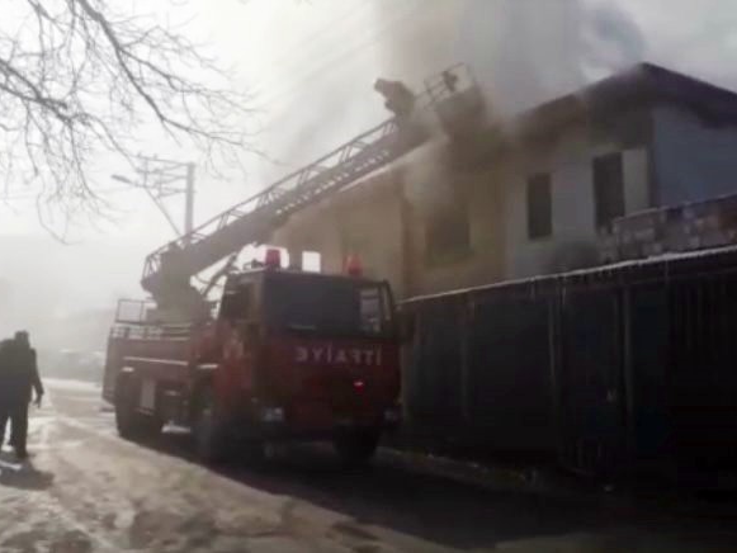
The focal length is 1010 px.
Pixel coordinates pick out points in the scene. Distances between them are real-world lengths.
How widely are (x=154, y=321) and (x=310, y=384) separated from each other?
16.5ft

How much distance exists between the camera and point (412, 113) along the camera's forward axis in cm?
1678

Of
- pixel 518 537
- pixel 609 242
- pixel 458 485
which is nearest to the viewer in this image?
pixel 518 537

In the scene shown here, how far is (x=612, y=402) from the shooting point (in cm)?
1030

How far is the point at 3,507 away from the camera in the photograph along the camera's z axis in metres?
8.92

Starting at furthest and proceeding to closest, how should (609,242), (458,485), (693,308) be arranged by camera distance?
(609,242)
(458,485)
(693,308)

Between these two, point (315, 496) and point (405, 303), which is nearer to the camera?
point (315, 496)

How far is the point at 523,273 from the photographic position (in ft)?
58.9

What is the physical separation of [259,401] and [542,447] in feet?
10.6

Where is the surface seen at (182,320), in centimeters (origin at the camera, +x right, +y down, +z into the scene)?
(-269, 63, 1459)

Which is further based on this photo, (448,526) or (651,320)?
(651,320)

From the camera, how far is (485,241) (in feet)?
62.7

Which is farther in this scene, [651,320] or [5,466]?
[5,466]

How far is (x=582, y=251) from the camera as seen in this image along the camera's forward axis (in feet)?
53.9

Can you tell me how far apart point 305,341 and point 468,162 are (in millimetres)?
7757

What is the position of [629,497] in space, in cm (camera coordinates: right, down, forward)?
(260, 220, 998)

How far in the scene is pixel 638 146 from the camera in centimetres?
1562

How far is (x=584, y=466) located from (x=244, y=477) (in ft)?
12.4

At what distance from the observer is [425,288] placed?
2103cm

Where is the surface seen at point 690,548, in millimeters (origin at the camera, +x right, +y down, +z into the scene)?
(2344, 1979, 7282)

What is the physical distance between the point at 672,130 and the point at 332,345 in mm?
7083

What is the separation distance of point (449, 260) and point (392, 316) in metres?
8.03

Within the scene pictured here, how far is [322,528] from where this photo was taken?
8088 millimetres
